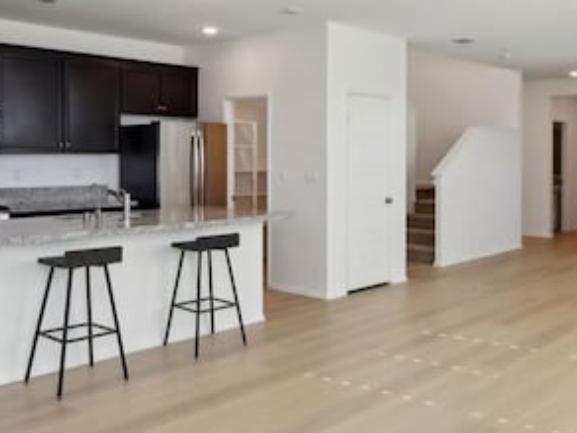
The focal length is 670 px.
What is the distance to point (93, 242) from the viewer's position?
486cm

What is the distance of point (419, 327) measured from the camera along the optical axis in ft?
18.0

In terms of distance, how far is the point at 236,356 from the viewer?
491 cm

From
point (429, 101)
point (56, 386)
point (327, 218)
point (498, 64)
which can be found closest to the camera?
point (56, 386)

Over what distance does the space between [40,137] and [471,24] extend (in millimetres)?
4383

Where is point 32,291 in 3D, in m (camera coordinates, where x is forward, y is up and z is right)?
(4.66, -0.47, -1.63)

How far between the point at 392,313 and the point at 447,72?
20.7 feet

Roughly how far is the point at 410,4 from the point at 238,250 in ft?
8.41

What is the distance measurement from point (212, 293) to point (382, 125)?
9.09ft

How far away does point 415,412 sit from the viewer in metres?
3.72

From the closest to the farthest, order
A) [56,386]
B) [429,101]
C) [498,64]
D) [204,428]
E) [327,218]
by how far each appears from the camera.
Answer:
[204,428]
[56,386]
[327,218]
[498,64]
[429,101]

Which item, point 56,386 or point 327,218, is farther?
point 327,218

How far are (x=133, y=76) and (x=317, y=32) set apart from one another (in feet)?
7.10

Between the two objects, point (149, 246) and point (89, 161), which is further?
point (89, 161)

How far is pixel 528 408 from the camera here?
12.1 ft

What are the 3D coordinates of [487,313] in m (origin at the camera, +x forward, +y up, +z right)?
(5.86, -0.87, 1.79)

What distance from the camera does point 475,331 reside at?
5296 mm

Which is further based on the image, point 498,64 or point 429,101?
point 429,101

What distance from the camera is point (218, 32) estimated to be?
23.3 feet

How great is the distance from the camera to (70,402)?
13.6ft

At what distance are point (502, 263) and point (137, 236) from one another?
5.16 metres

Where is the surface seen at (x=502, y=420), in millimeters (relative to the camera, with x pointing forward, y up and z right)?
(3540, -1091, 1157)

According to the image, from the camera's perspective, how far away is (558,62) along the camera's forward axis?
8.64 metres
